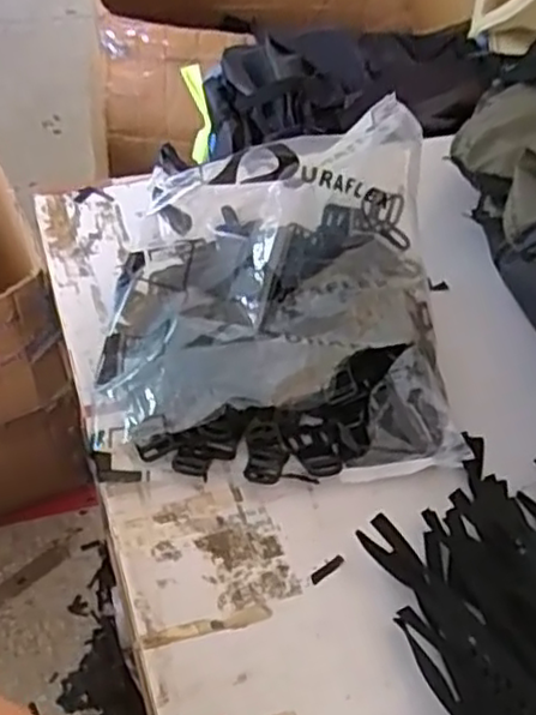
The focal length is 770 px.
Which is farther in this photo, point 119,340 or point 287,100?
point 287,100

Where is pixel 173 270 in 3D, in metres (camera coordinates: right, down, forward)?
(-0.080, -0.069, 0.657)

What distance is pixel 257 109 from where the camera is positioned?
1056 mm

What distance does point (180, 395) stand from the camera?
52.0 centimetres

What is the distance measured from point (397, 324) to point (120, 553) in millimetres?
263

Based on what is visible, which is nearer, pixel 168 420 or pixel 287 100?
pixel 168 420

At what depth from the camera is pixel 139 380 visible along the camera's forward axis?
0.55m

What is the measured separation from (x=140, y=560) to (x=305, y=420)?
165mm

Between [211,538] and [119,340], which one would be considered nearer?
[211,538]

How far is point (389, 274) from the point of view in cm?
64.0

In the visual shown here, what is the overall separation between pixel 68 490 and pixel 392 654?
936 mm

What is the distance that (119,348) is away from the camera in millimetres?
586

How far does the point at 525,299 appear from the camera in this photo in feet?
2.22

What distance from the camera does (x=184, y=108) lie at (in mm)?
1346

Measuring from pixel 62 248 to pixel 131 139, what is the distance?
0.76m

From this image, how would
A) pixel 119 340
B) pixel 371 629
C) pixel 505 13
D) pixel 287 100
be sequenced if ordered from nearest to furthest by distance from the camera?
pixel 371 629 < pixel 119 340 < pixel 287 100 < pixel 505 13

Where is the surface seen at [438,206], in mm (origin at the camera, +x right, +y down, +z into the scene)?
(153, -131, 721)

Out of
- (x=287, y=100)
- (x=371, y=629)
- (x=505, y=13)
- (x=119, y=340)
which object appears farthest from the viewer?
(x=505, y=13)

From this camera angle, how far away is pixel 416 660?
1.520ft

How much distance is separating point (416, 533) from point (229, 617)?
0.15 m

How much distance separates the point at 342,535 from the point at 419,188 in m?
0.34

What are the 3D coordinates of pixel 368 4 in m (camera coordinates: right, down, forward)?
(0.212, -0.736, 1.751)

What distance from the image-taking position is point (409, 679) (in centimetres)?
46.7
